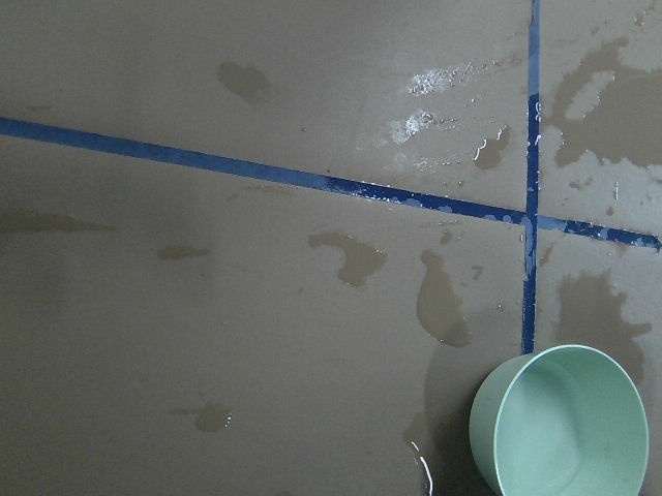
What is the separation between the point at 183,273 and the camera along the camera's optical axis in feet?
0.919

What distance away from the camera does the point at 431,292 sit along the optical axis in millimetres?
327

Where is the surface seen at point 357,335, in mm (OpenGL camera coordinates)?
(17, -54, -308)

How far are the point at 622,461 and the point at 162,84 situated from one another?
0.384 meters

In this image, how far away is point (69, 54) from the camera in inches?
10.71

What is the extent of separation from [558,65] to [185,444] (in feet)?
1.255

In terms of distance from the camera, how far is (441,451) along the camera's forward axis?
31.7 centimetres

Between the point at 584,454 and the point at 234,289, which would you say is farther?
the point at 584,454

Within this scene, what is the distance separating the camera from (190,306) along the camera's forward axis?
280 millimetres

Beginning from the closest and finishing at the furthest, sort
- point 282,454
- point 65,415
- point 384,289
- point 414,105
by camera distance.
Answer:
point 65,415 → point 282,454 → point 384,289 → point 414,105

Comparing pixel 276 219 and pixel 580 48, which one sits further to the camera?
pixel 580 48

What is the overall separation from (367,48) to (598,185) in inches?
8.32

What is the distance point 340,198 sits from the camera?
1.030ft

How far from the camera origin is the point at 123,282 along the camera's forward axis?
0.270 meters

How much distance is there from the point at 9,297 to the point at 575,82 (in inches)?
16.51

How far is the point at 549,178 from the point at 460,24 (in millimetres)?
133

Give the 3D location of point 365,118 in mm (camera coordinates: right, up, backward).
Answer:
(23, 90, -325)

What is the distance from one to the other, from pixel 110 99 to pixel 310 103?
4.73 inches

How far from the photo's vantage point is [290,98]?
0.310 meters

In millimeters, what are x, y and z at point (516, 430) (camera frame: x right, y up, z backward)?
(127, -123, -329)

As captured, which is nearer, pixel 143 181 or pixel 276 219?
pixel 143 181

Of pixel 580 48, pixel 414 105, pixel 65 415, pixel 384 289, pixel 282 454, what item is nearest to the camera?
pixel 65 415

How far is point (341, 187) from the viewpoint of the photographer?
31.5cm
